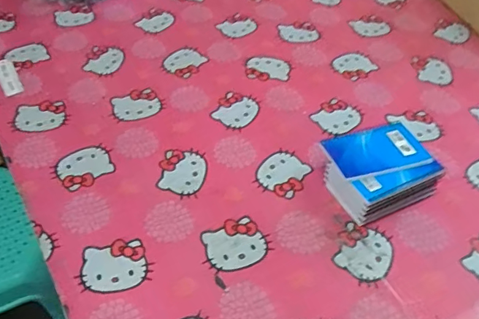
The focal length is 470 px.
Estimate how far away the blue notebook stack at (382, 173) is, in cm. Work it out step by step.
Opposite edges: (327, 189), (425, 148)
Real size ≈ 14.9 cm
Size in pixels = √((425 - 327)² + (189 - 148)²) = 106 px
Distance = focal length · real size / size in pixels = 470 · 14.9 / 106 = 66.1 cm
